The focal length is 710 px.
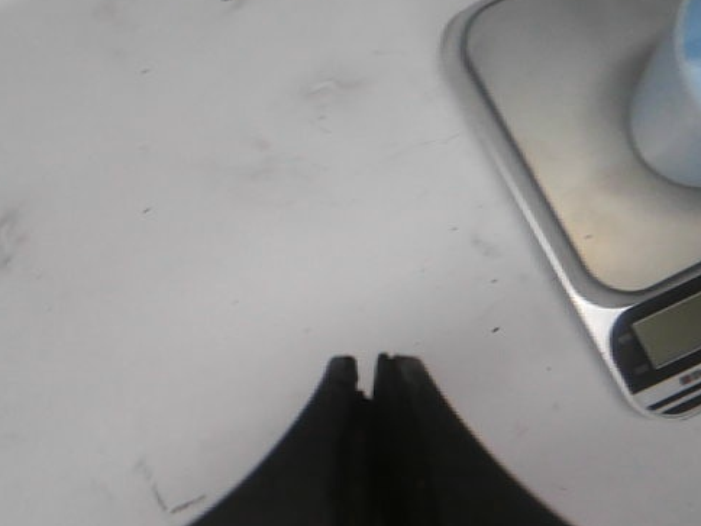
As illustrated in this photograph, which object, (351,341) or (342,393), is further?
(351,341)

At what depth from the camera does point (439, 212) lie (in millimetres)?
334

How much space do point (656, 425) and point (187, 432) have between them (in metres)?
0.210

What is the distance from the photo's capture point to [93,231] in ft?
1.130

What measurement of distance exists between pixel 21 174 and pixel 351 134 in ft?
0.526

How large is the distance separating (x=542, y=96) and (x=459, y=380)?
5.14 inches

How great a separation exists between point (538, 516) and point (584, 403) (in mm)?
260

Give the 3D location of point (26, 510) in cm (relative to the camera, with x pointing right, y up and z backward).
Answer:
(-14.4, -11.0, -32.7)

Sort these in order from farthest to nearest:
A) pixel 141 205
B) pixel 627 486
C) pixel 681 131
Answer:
pixel 141 205 → pixel 627 486 → pixel 681 131

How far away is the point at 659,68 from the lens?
23.2cm

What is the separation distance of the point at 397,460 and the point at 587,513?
250mm

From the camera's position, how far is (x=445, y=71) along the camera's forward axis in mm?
345

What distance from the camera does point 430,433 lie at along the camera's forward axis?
0.303ft

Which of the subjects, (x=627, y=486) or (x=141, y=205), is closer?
(x=627, y=486)

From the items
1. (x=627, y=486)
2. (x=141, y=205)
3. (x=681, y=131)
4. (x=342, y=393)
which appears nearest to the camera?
(x=342, y=393)

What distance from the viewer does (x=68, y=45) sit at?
1.179ft

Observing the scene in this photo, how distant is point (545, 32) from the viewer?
30.4cm

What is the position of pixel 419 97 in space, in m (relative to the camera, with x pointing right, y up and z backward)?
(0.034, 0.080, -0.343)

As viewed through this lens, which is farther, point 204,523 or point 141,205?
point 141,205

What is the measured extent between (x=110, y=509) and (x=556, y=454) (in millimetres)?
199

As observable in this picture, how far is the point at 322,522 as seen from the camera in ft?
0.236

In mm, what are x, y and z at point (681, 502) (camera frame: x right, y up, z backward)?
(144, -104, -307)

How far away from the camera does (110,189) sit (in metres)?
0.347
